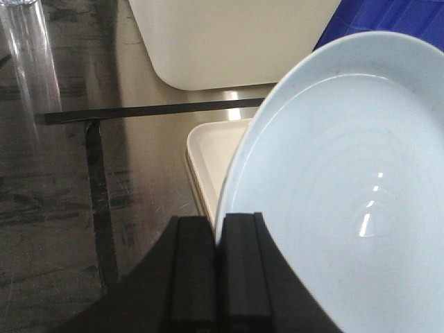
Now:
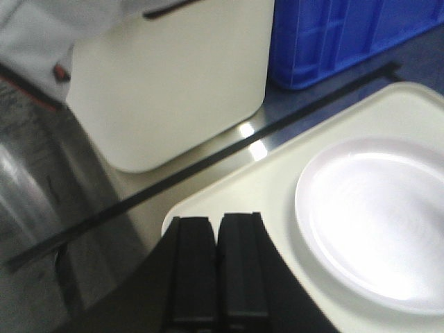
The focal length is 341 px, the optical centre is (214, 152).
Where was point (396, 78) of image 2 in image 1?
hidden
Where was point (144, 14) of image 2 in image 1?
out of view
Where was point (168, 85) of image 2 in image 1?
[241, 18]
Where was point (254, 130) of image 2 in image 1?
hidden
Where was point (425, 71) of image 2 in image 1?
hidden
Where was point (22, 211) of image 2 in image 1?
[65, 81]
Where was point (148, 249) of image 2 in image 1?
[170, 149]
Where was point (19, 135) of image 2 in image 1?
[76, 21]
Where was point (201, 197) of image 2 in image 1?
[226, 126]
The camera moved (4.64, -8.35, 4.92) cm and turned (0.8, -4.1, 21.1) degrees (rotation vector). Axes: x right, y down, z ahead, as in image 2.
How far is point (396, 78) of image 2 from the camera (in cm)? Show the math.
Match in image 1: hidden, so can't triangulate
Estimated depth ≈ 47.0 cm
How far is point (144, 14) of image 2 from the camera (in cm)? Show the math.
Match in image 1: out of view, so can't triangulate
Estimated depth ≈ 26.8 cm
